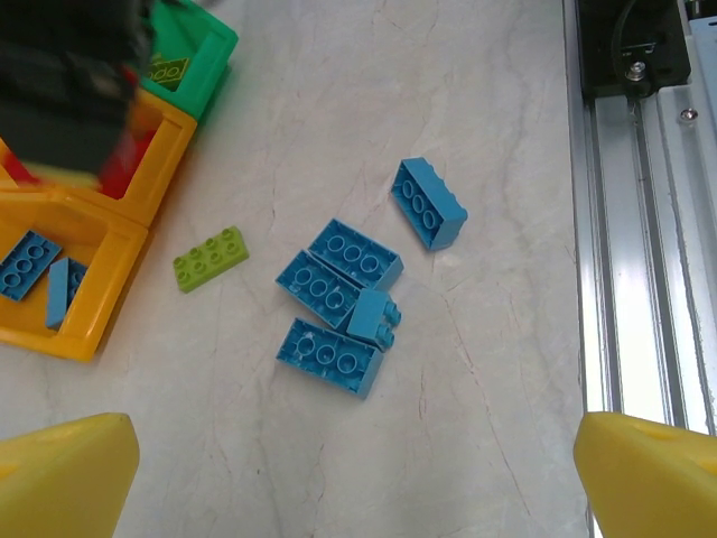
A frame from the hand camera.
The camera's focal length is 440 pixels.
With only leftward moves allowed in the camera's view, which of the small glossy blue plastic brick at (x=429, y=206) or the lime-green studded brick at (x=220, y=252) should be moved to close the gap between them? the small glossy blue plastic brick
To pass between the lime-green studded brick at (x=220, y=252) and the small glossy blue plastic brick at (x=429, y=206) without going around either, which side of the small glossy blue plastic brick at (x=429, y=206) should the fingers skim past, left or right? left
